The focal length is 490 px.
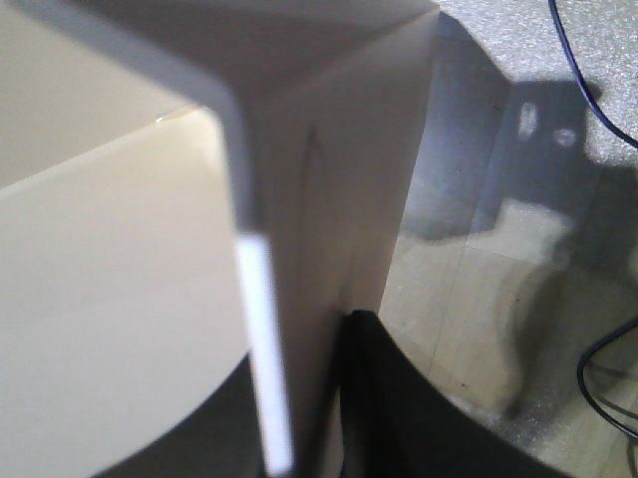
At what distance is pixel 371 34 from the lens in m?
0.112

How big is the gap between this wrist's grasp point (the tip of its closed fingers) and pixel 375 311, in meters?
0.074

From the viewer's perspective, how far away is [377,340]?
98 millimetres

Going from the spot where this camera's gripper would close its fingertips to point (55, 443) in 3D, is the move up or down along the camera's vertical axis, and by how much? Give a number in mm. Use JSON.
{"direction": "down", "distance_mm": 62}

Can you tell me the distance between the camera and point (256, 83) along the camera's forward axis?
0.206ft

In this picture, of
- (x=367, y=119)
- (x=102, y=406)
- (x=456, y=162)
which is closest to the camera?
(x=367, y=119)

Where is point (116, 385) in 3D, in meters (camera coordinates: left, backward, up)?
(0.094, -0.229, -0.075)

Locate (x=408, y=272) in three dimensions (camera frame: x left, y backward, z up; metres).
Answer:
(-0.117, -0.650, -0.065)

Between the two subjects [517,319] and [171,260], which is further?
[517,319]

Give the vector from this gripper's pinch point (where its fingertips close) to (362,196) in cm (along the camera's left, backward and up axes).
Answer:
(-1.1, -1.1, 3.7)

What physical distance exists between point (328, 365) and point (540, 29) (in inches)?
20.40

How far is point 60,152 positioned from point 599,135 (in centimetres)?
51.9

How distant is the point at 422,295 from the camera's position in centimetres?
65.5

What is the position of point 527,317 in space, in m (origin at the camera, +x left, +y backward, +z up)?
(-0.254, -0.606, -0.115)

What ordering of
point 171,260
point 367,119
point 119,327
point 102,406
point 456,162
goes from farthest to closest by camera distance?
point 456,162 > point 171,260 > point 119,327 > point 102,406 > point 367,119

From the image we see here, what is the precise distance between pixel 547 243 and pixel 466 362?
19.0 centimetres

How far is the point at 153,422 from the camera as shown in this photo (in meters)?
0.214

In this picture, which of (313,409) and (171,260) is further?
(171,260)

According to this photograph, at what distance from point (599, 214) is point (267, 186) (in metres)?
0.579

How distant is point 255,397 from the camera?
0.256 feet

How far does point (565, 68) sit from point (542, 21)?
5.4cm

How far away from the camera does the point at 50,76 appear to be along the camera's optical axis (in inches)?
13.01

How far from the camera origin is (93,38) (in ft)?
0.218

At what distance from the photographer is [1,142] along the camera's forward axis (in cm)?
34.8

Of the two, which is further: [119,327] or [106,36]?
[119,327]

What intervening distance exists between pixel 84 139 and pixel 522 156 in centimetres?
45.2

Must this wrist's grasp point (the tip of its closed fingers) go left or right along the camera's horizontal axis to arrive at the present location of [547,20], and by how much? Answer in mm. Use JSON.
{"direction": "right", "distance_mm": 233}
